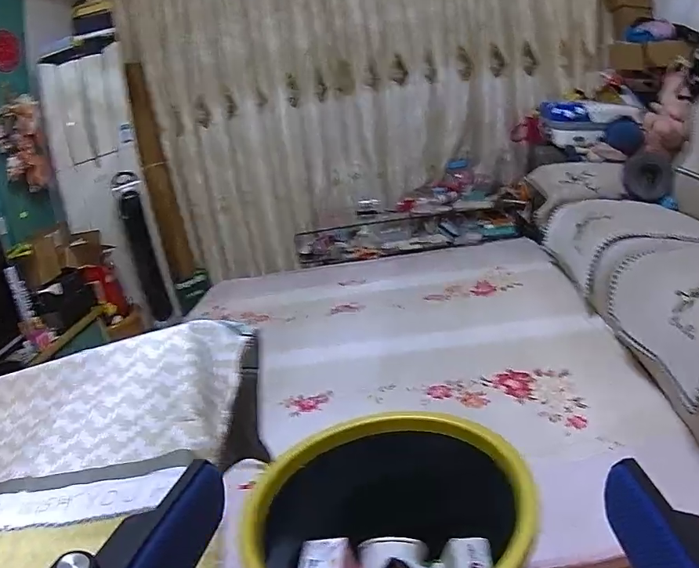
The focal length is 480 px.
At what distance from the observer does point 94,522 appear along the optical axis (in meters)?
0.307

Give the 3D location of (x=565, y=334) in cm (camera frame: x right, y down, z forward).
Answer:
(69.5, 15.7, 144.3)

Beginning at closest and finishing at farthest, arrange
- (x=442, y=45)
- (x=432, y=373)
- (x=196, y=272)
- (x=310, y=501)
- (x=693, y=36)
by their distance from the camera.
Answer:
(x=310, y=501) < (x=432, y=373) < (x=693, y=36) < (x=442, y=45) < (x=196, y=272)

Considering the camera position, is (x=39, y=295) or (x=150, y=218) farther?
(x=150, y=218)

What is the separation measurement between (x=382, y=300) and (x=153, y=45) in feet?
7.497

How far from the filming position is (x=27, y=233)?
2288 millimetres

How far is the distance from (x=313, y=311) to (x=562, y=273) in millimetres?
1087

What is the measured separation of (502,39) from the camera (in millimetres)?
2503

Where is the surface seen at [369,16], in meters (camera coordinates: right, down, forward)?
(0.070, -1.603, 2.563)

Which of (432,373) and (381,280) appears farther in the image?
(381,280)

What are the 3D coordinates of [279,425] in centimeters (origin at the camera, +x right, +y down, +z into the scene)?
(-20.3, 39.2, 130.5)

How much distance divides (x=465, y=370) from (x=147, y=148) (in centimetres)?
242.2

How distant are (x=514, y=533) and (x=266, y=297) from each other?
2.182m

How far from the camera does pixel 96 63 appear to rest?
2.337 m

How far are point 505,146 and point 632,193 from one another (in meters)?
1.075

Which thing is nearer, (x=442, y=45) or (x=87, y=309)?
(x=87, y=309)

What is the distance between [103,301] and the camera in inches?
93.15

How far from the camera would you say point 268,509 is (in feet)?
1.224

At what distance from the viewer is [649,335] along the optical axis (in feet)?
3.371

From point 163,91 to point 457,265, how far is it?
216.7 cm

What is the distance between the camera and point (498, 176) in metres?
2.795

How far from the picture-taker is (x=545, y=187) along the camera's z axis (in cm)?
204.8

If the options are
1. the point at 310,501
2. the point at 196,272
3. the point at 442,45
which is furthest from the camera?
the point at 196,272
